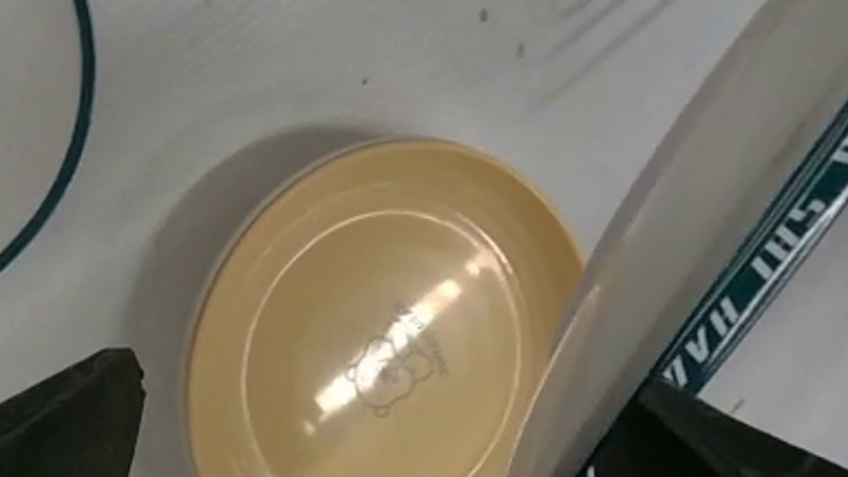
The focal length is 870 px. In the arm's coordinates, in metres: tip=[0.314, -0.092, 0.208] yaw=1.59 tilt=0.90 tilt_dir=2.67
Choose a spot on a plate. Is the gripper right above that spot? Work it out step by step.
Plate: at (378, 319)
Where the gripper would land: (97, 262)
Offset right in the image ≈ 0.118 m
Offset up in the image ≈ -0.032 m
Image right, in the arm's axes = (cos(yaw), sin(yaw)) = (cos(1.59), sin(1.59)) = (-0.019, 1.000)
Image up, in the arm's axes = (-sin(yaw), cos(yaw)) = (-1.000, -0.019)
Move = offset right · image right + offset up · image up = 0.118 · (-0.019, 1.000) + (-0.032) · (-1.000, -0.019) = (0.030, 0.119) m
New position = tip + move = (0.314, -0.092) + (0.030, 0.119) = (0.344, 0.027) m
Distance to move = √(0.030² + 0.119²) = 0.123 m
Lined up (within 0.02 m)? 0.123 ≥ 0.02, so no
